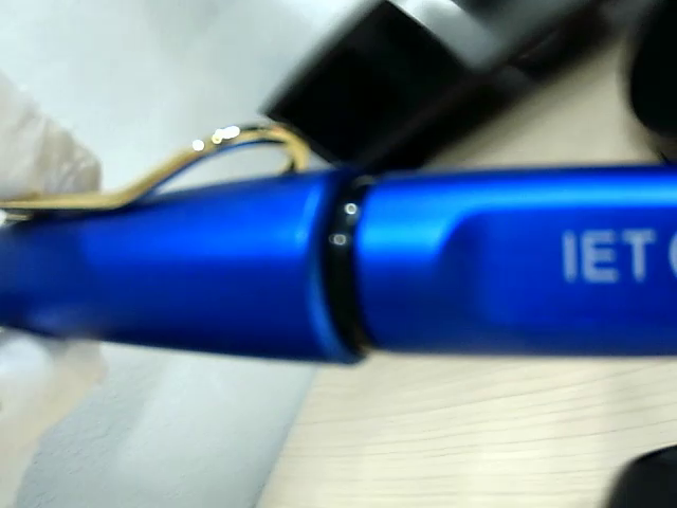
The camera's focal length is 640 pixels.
The distance from the camera to the spot at pixel (324, 436) is 317 mm.
The distance from the camera to the spot at pixel (620, 385) is 180 mm.
The spot at pixel (324, 436) lies at a distance from the spot at pixel (620, 385) of about 178 mm.
From the lens, the spot at pixel (546, 103) is about 340 mm away.
The spot at pixel (457, 153) has a depth from the camera of 399 mm.
Ranking the spot at pixel (580, 447) and the spot at pixel (231, 416) by depth, the farther comes out as the spot at pixel (231, 416).
From where the picture was taken, the spot at pixel (490, 155) is about 358 mm away.
